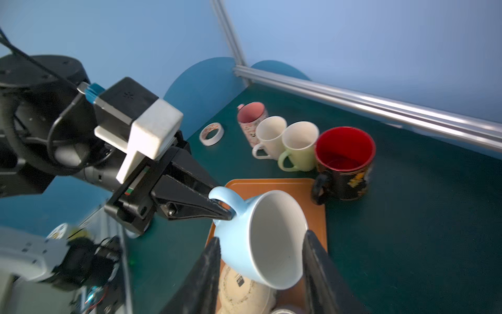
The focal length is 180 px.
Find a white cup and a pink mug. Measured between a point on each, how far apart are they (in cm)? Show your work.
White cup: at (271, 128), depth ≈ 47.8 cm
Pink mug: at (251, 113), depth ≈ 51.5 cm
Gap across the image ≈ 6.6 cm
Depth gap = 51.5 - 47.8 = 3.7 cm
Distance = √(gap across the image² + depth gap²) = √(6.6² + 3.7²) = 7.6 cm
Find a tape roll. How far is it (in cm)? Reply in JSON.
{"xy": [208, 142], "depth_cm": 66.3}
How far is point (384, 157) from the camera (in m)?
0.408
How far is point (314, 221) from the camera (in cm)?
37.3
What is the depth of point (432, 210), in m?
0.319
